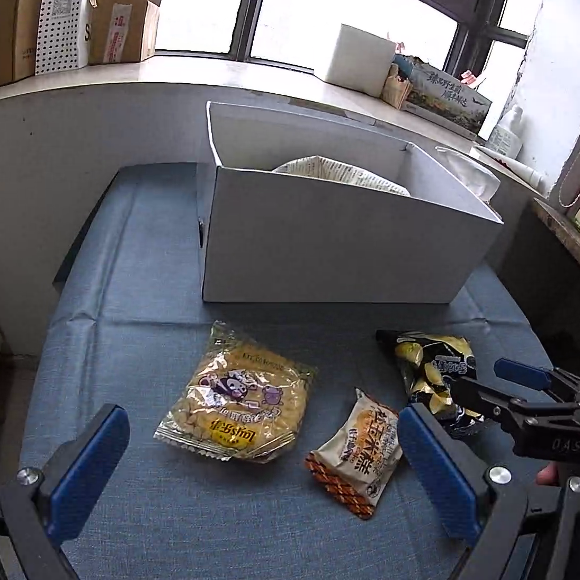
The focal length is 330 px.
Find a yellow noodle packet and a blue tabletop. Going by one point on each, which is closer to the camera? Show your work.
Yellow noodle packet: pixel (240, 395), depth ≈ 19.9 cm
Blue tabletop: pixel (219, 554), depth ≈ 14.5 cm
Compare the depths: 14.5 < 19.9
Answer: blue tabletop
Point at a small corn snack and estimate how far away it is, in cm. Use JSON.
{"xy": [356, 454], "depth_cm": 18.5}
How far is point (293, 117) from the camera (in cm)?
34.2
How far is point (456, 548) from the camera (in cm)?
15.8
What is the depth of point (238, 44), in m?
0.70
